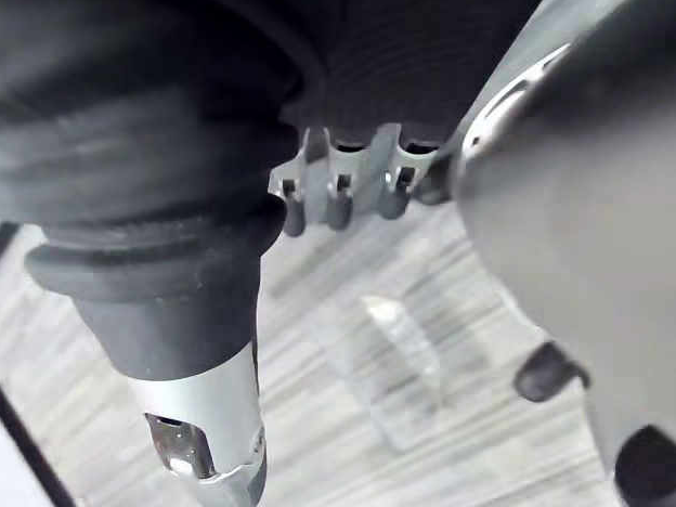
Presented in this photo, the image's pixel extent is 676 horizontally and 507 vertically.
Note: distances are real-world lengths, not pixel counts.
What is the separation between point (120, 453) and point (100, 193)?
50.25 inches

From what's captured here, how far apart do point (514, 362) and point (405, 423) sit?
0.24m

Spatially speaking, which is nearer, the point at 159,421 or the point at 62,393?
the point at 159,421

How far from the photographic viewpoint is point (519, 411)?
0.59m

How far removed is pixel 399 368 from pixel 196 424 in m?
0.63

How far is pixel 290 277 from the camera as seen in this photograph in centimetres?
70.8

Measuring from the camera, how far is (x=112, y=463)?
0.99 meters

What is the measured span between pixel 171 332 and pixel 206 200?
0.03 m

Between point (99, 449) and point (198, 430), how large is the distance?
1.32 meters

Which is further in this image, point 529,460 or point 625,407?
point 529,460

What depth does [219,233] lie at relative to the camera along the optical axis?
2.31 inches

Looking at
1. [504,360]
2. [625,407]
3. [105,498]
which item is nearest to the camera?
[625,407]

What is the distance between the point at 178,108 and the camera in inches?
2.36

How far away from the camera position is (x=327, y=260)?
0.68 metres

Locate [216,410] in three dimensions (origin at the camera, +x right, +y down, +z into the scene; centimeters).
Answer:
(-2.9, 3.8, 7.6)

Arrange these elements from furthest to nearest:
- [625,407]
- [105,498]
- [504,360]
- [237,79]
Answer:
[105,498] > [504,360] > [625,407] > [237,79]

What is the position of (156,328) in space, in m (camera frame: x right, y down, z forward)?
(-0.036, 0.015, 0.063)

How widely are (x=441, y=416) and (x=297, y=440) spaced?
0.34m

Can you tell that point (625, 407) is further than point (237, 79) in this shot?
Yes

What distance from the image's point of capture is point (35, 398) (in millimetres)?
1009

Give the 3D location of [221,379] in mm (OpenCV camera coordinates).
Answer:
(-28, 30, 77)

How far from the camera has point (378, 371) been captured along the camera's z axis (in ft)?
2.18

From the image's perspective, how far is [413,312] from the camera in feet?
2.07
